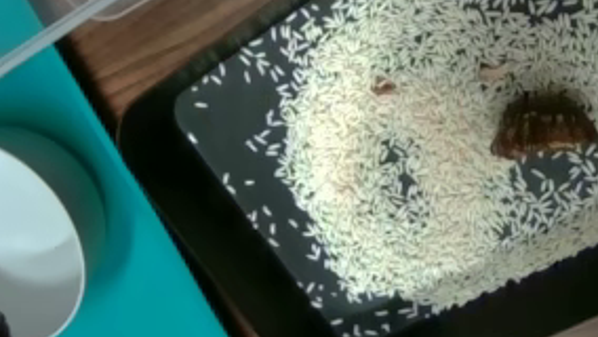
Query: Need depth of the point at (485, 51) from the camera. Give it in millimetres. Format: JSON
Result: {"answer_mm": 293}
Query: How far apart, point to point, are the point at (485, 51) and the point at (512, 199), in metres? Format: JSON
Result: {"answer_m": 0.072}
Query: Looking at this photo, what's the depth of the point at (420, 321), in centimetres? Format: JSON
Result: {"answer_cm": 35.8}
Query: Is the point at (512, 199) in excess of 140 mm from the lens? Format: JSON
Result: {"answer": true}
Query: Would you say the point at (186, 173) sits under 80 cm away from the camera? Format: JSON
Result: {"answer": true}
